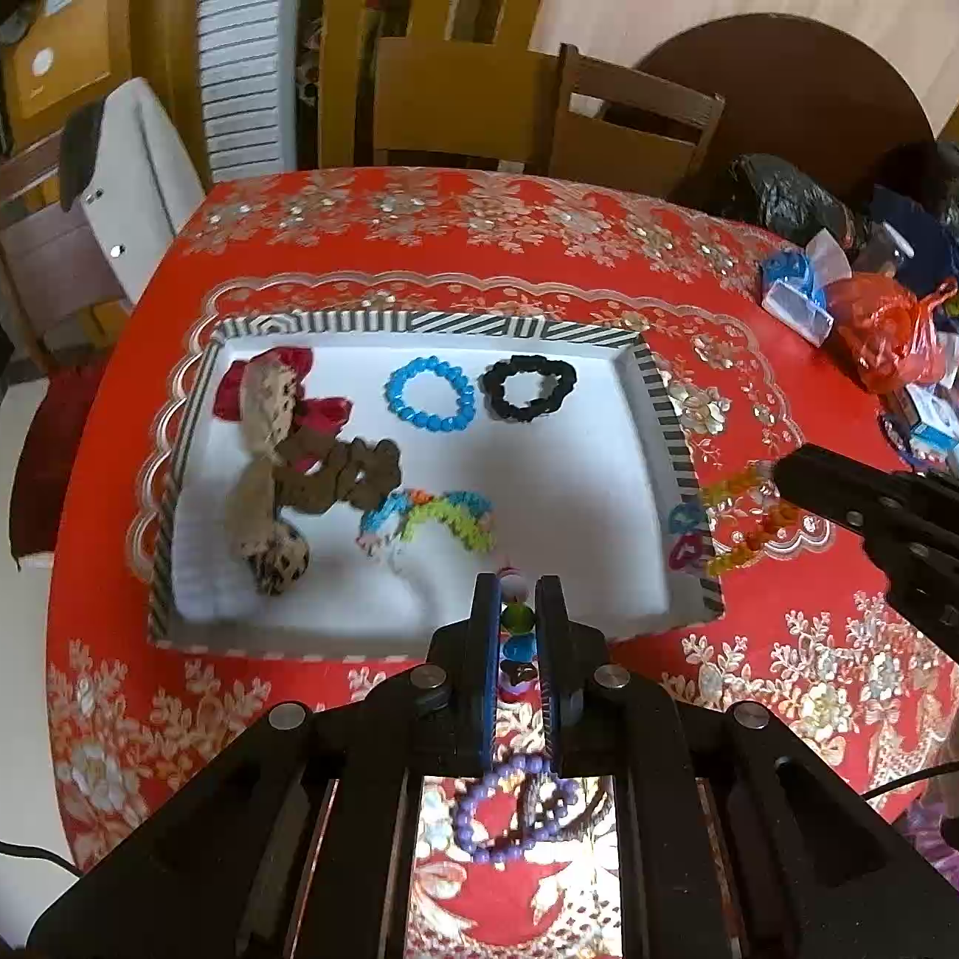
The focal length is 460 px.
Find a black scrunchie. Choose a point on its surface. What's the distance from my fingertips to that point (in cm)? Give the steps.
Where the fingertips would meet: at (513, 601), depth ≈ 13.1 cm
Black scrunchie: at (521, 364), depth ≈ 32.9 cm
Ahead = object depth - fingertip depth = 32.9 - 13.1 = 19.8 cm
Right of the fingertips ≈ 0.6 cm
Down from the fingertips ≈ -12.2 cm
Distance = √(ahead² + right² + down²) = √(19.8² + 0.6² + (-12.2)²) = 23.3 cm
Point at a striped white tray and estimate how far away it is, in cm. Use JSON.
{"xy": [583, 487], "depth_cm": 30.5}
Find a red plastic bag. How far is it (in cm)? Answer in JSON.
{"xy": [882, 327], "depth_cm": 40.9}
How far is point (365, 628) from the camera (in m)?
0.23
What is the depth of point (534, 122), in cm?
72.7
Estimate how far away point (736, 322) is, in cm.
45.5
